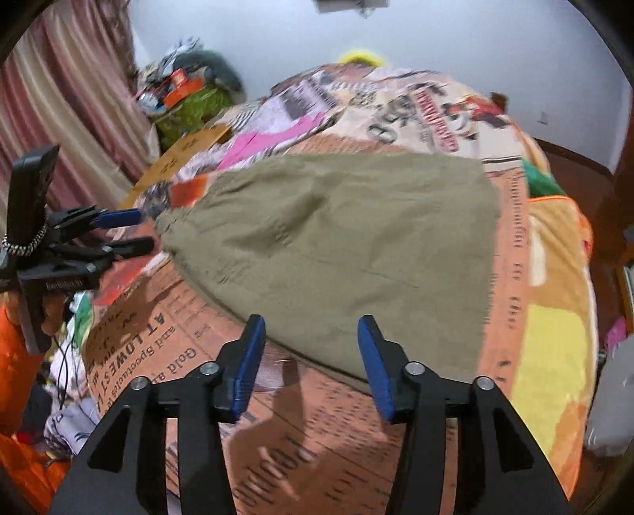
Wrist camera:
The distance from the camera to point (x=373, y=297) comes out to 18.3 centimeters.
Measured from the camera, the closer of point (x=296, y=180) and point (x=300, y=391) is point (x=300, y=391).
Of the two, point (x=418, y=248) and point (x=220, y=332), the one nearest the camera is point (x=220, y=332).
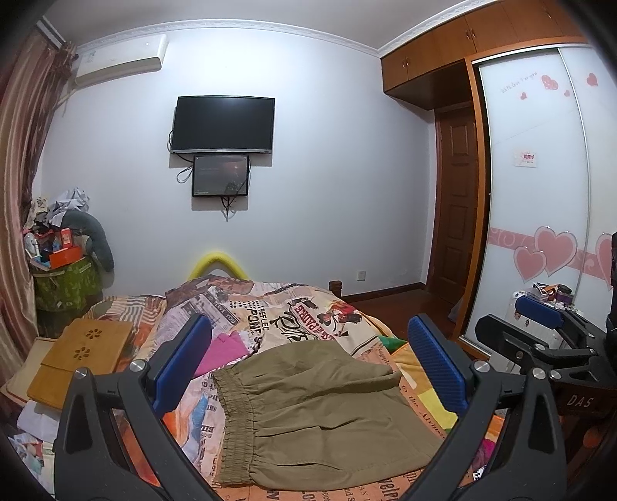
The distance from the camera to point (x=196, y=429) comes out to 33.5 centimeters.
Measured from the camera, the closer of point (x=220, y=202) and point (x=400, y=285) is point (x=220, y=202).
Of the two, point (x=371, y=206) and point (x=265, y=67), the one nearest the camera is point (x=265, y=67).
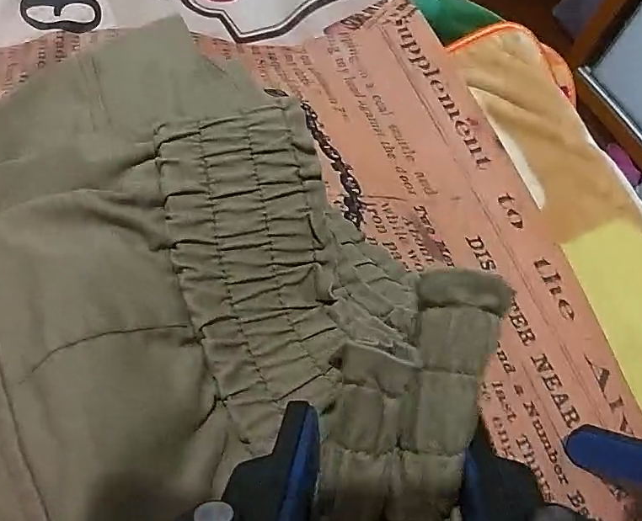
The distance from the camera to point (x=238, y=37) comes out to 32.9 centimeters.
Measured from the camera, the closer of point (x=384, y=86) and point (x=312, y=475) is point (x=312, y=475).
Of the two, point (x=24, y=332) and point (x=248, y=492), the one nearest the camera is point (x=248, y=492).
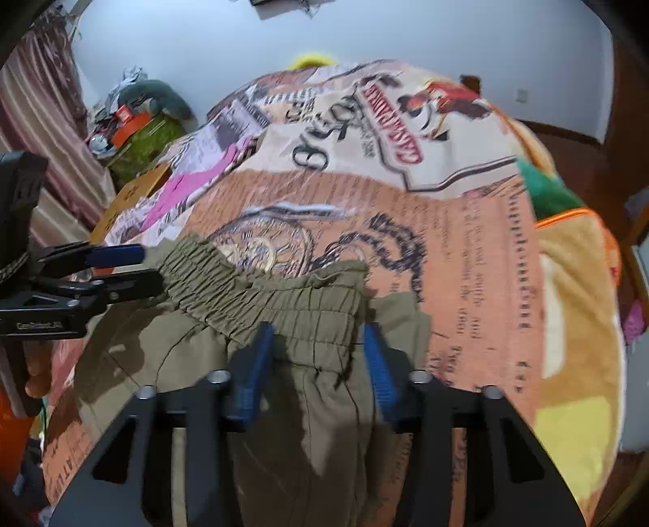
The distance from the camera to point (x=356, y=78) comes out to 42.7 centimeters.
Measured from the camera, the closer of point (x=162, y=102) and point (x=218, y=172) is point (x=218, y=172).
Of the two, point (x=342, y=187) and point (x=259, y=267), the one nearest the camera is point (x=259, y=267).
